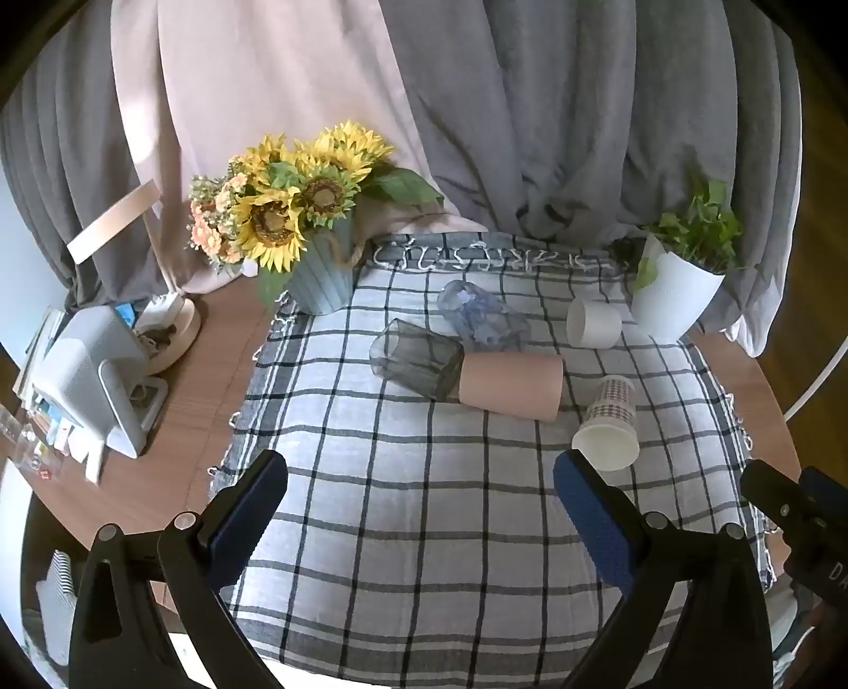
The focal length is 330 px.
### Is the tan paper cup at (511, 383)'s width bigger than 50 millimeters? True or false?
true

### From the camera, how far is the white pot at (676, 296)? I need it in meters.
~0.350 meters

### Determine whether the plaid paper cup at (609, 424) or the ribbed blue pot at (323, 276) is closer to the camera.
the plaid paper cup

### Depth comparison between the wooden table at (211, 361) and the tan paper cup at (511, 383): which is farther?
the wooden table

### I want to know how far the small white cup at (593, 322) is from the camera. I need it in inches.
~14.8 inches

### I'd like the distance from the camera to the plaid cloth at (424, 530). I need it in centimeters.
~28.2 centimeters

